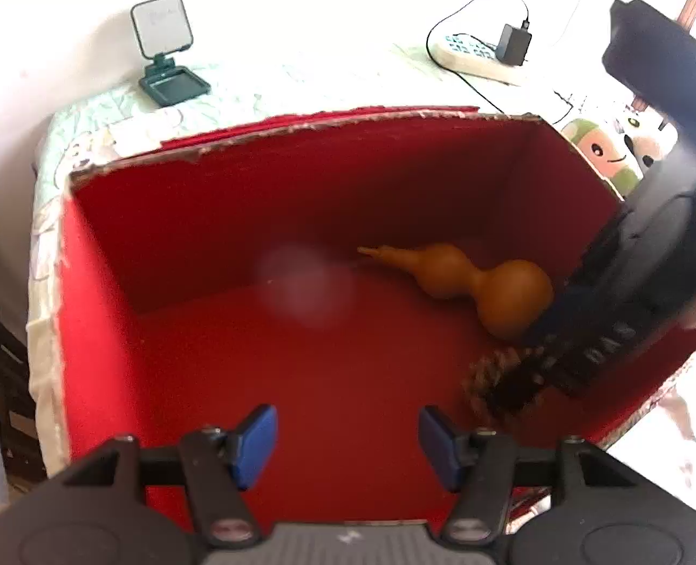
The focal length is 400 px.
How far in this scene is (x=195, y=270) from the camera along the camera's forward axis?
0.771ft

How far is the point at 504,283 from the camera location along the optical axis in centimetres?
24.7

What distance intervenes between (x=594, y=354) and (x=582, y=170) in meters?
0.14

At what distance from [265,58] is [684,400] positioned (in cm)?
64.8

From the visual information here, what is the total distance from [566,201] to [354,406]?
0.20 meters

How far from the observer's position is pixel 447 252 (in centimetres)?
27.1

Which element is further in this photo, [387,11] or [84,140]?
[387,11]

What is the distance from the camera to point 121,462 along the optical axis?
72 millimetres

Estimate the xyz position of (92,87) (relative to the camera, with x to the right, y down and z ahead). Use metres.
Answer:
(-0.340, -0.270, 0.408)

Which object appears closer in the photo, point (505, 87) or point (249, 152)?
point (249, 152)

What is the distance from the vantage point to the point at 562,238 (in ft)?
0.82

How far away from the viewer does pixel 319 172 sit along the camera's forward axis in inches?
8.51

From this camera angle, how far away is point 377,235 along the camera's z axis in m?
0.28

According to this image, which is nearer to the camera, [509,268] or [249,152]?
[249,152]

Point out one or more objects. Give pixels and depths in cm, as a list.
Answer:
- small green-based stand [162,38]: 38.0 cm
- orange-brown gourd [475,286]: 26.4 cm
- red cardboard box [97,308]: 16.7 cm
- charger [513,45]: 50.3 cm

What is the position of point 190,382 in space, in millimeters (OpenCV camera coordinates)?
(-96, 59, 224)

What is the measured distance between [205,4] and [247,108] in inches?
7.42

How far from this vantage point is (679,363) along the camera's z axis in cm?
16.0
